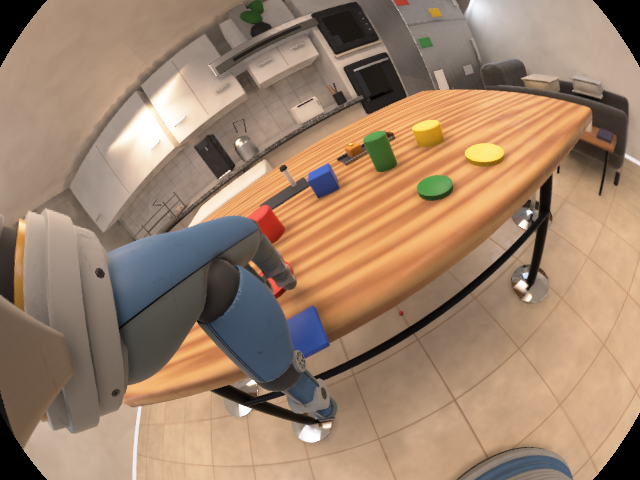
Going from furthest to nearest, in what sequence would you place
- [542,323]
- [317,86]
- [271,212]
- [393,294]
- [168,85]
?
[317,86], [168,85], [542,323], [271,212], [393,294]

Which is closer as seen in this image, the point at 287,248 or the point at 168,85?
the point at 287,248

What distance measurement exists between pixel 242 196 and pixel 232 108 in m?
2.13

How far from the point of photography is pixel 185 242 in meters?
0.09

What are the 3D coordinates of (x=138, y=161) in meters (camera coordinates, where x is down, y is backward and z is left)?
(-0.975, -1.940, 2.253)

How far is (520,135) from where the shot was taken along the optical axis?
1.011 ft

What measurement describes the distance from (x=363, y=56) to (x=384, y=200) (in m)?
2.56

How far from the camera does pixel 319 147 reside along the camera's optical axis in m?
0.95

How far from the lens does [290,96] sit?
2.53 metres

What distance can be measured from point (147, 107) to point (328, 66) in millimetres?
2216

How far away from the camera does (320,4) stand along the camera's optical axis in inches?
56.45

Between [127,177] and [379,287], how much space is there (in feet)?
10.49

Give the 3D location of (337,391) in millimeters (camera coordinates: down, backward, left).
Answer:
(833, -1005, -96)

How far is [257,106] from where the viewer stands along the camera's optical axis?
249.9 centimetres

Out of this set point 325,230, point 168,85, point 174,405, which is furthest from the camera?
point 168,85

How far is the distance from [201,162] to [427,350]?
3296 mm

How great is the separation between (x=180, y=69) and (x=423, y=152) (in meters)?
2.73

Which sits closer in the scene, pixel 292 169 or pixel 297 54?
pixel 292 169

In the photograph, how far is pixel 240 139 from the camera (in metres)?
2.06

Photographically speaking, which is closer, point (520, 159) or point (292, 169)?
point (520, 159)

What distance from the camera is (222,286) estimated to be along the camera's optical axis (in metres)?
0.10

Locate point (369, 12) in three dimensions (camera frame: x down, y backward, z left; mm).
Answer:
(-2722, -1554, -592)

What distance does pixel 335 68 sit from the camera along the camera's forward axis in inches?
76.09
